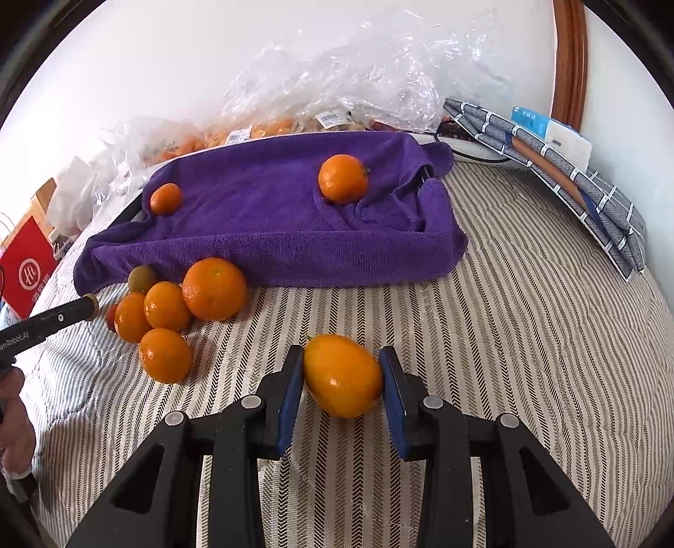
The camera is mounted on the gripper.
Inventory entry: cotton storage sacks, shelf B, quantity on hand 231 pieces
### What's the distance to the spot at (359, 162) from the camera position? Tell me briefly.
Somewhere near 0.196 m.

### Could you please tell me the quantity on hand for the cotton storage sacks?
231 pieces

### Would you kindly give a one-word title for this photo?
Fruit

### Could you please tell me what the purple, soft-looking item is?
It looks like a purple towel.

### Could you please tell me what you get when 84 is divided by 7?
It is 12.

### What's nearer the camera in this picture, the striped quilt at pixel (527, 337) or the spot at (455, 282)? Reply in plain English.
The striped quilt at pixel (527, 337), by the look of it.

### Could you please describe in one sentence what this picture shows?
A black gripper holds an orange, oval fruit above a striped cloth, with more round fruits, a purple towel and clear plastic bags nearby.

